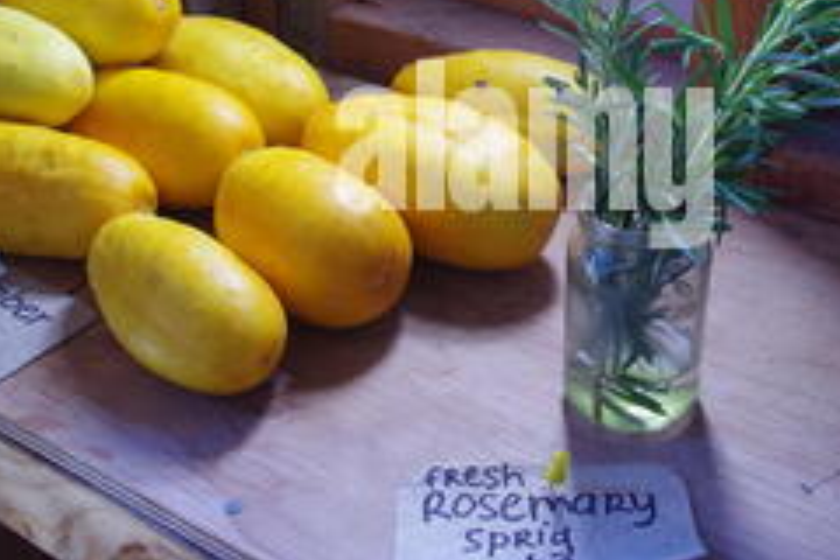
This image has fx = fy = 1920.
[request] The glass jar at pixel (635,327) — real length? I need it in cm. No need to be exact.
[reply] About 10cm.
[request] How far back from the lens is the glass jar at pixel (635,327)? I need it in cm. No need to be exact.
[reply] About 97cm.
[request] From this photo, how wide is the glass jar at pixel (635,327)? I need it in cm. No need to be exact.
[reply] About 7cm.
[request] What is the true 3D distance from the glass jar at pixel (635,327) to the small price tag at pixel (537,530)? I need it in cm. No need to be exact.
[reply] About 11cm.
